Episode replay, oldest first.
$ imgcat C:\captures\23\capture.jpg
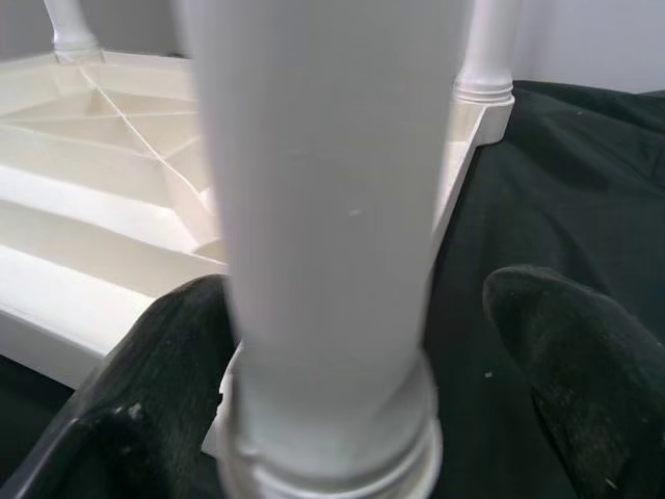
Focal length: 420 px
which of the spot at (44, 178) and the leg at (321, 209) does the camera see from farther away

The spot at (44, 178)

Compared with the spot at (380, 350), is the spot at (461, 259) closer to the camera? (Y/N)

N

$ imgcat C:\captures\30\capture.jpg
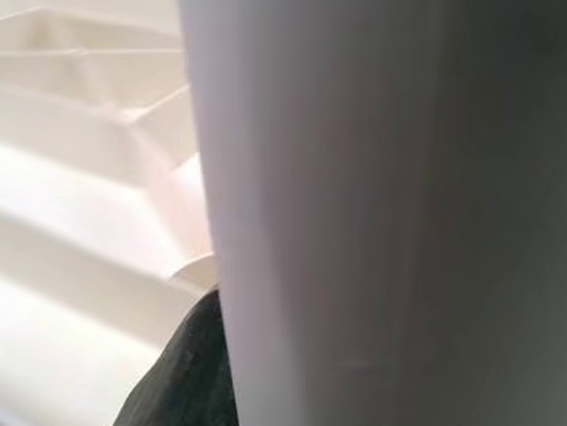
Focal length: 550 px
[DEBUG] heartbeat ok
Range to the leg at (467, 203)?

Around 46 millimeters

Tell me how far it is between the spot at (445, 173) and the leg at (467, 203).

Around 3 millimeters

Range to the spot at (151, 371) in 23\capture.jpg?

Around 61 millimeters

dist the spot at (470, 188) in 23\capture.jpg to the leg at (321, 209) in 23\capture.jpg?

Around 224 millimeters

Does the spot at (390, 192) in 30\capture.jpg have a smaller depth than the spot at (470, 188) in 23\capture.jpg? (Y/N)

Y

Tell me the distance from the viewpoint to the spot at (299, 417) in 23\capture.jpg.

Around 69 millimeters

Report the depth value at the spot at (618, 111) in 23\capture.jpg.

Around 357 millimeters

